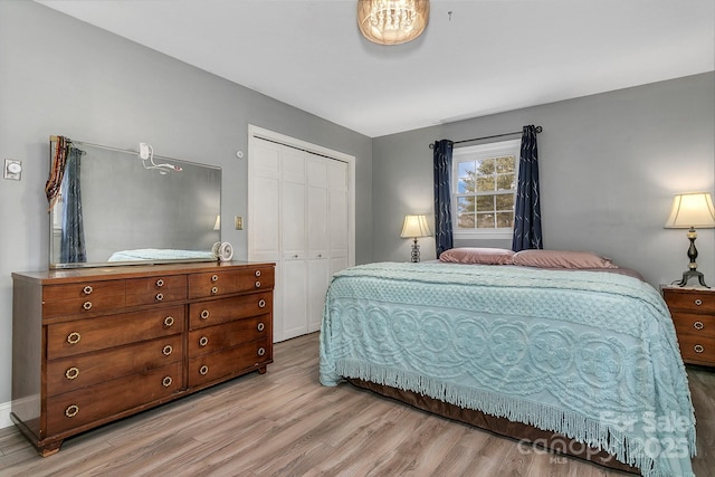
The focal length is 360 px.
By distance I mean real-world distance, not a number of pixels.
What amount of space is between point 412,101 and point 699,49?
226 cm

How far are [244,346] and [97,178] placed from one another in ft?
4.97

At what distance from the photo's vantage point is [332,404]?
2.29m

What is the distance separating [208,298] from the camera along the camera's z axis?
2.41 meters

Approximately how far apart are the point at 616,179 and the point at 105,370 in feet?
14.2

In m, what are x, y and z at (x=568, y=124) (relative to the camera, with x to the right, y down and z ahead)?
(2.16, -1.17, 3.64)

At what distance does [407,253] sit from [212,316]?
9.36ft

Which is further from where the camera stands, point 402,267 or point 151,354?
point 402,267

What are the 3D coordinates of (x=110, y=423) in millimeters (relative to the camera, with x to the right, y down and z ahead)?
(-1416, 1061, 2033)

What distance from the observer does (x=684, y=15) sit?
2.28 meters

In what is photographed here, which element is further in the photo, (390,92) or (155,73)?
(390,92)

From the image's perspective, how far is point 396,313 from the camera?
7.47ft

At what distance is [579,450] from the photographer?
5.58 feet

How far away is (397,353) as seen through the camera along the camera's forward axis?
225cm

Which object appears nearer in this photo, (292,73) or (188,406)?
(188,406)

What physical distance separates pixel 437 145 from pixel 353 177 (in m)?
1.13

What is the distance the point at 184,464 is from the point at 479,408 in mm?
1512

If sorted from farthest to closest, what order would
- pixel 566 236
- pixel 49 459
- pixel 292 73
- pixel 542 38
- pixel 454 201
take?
pixel 454 201 > pixel 566 236 > pixel 292 73 > pixel 542 38 > pixel 49 459

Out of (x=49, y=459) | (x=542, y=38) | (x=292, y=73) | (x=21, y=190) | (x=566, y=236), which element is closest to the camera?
(x=49, y=459)

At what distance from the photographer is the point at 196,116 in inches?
117

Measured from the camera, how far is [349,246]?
4.70 meters

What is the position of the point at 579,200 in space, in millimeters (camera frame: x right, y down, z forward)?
(2244, -384, 3596)

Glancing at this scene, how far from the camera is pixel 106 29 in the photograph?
243 centimetres
